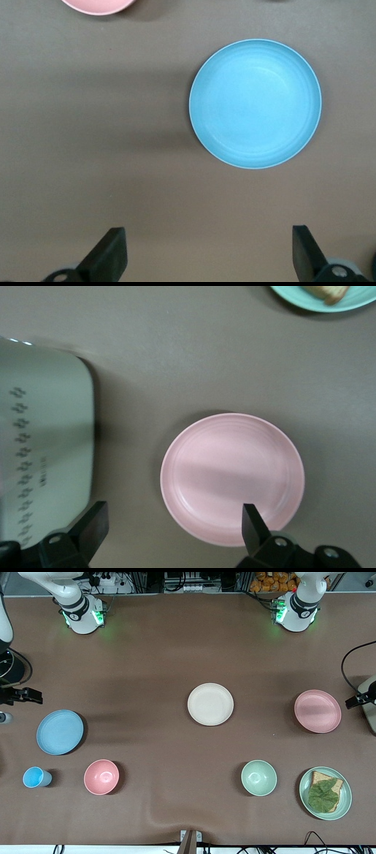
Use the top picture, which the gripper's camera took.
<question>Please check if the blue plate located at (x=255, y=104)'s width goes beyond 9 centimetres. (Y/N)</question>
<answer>Y</answer>
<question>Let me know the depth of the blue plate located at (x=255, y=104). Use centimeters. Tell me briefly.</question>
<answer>The blue plate located at (x=255, y=104) lies at roughly 44.6 centimetres from the camera.</answer>
